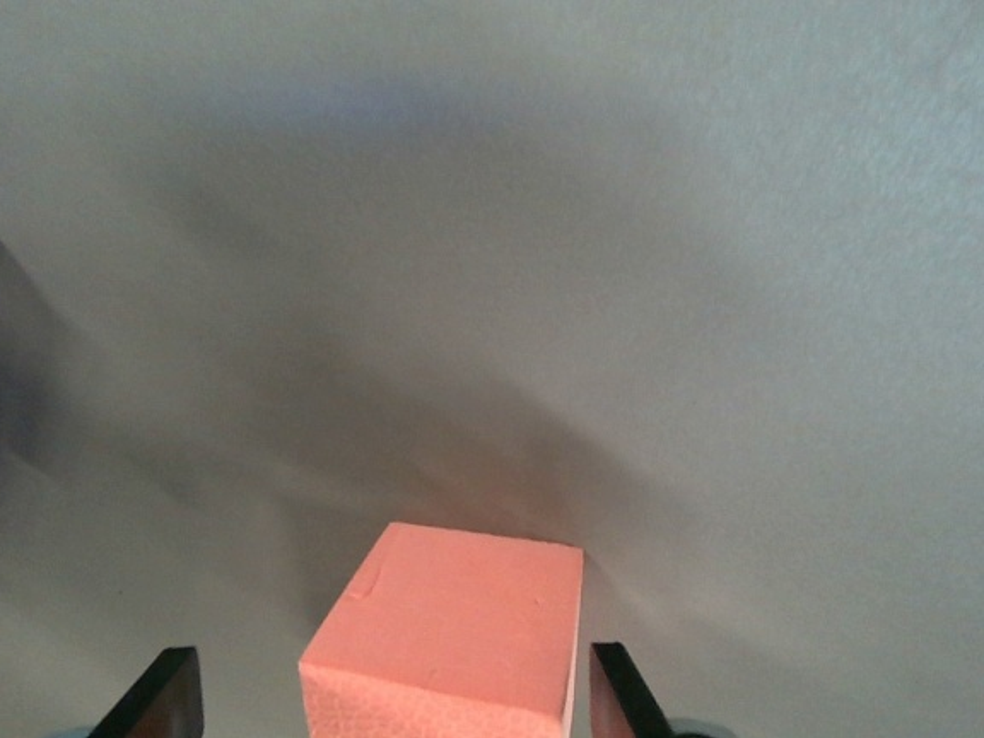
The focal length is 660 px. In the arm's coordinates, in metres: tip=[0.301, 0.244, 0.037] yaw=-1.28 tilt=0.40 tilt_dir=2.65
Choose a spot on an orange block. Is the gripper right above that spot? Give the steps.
Orange block: pixel (446, 675)
Spot straight below the gripper: (398, 653)
Gap right in the picture: about 0.017 m
Gap up in the picture: about 0.012 m (measured in the arm's xy plane; from this camera angle, the point appears below the landing spot)
Picture right, in the arm's axes = (cos(yaw), sin(yaw)) = (cos(-1.28), sin(-1.28)) = (0.287, -0.958)
Picture up, in the arm's axes = (-sin(yaw), cos(yaw)) = (0.958, 0.287)
Move = gap right * picture right + gap up * picture up = 0.017 * (0.287, -0.958) + 0.012 * (0.958, 0.287) = (0.016, -0.013) m
Goal = tip + move = (0.301, 0.244) + (0.016, -0.013) = (0.317, 0.231) m
Length of the move = sqrt(0.016^2 + (-0.013)^2) = 0.021 m
Lined up (within 0.02 m)? 0.021 >= 0.02, so no
